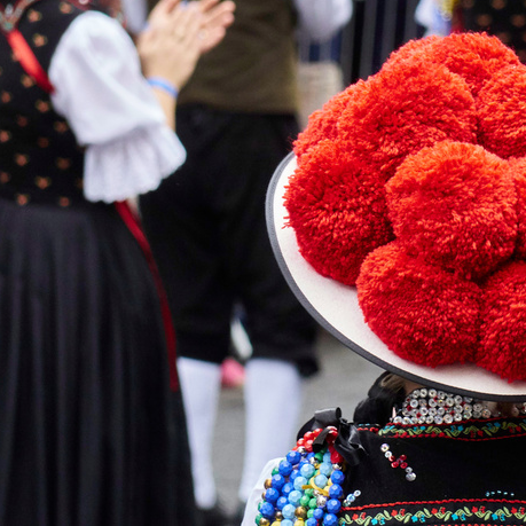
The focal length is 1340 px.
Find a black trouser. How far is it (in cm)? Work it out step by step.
Location: (226, 237)
Opposite edges: (207, 109), (253, 354)
Apparent span = √((253 − 207)² + (354 − 109)²) = 249 px
Real span ≈ 50.7 cm
Distance from the camera = focal length × real span ÷ apparent span = 1340 × 50.7 ÷ 249 = 272.8 cm
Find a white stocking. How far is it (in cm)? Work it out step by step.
Location: (201, 423)
Opposite edges: (196, 359), (205, 508)
Apparent span = √((205 − 196)² + (508 − 359)²) = 149 px
Real span ≈ 31.6 cm
Distance from the camera = focal length × real span ÷ apparent span = 1340 × 31.6 ÷ 149 = 284.2 cm
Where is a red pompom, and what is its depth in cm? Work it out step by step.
Location: (337, 210)
Opposite edges: (330, 140), (346, 283)
Apparent span = √((346 − 330)² + (283 − 140)²) = 144 px
Real span ≈ 14.4 cm
Distance from the camera = focal length × real span ÷ apparent span = 1340 × 14.4 ÷ 144 = 134.0 cm
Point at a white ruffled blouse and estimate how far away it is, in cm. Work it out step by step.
Location: (112, 110)
Opposite edges: (78, 16), (142, 193)
Apparent span = √((142 − 78)² + (193 − 16)²) = 188 px
Real span ≈ 30.7 cm
Distance from the camera = focal length × real span ÷ apparent span = 1340 × 30.7 ÷ 188 = 218.8 cm
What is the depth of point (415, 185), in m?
1.294
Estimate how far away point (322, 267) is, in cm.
136.1
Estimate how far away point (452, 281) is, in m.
1.305
